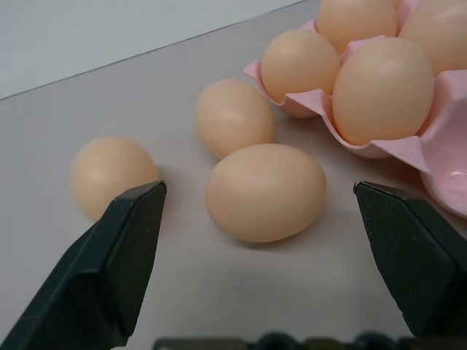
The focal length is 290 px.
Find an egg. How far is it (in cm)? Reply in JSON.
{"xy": [266, 189], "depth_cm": 10.2}
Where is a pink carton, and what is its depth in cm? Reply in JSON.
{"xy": [436, 151], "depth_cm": 11.1}
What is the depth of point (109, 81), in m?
0.222
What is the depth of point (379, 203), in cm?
8.6
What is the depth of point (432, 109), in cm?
11.3
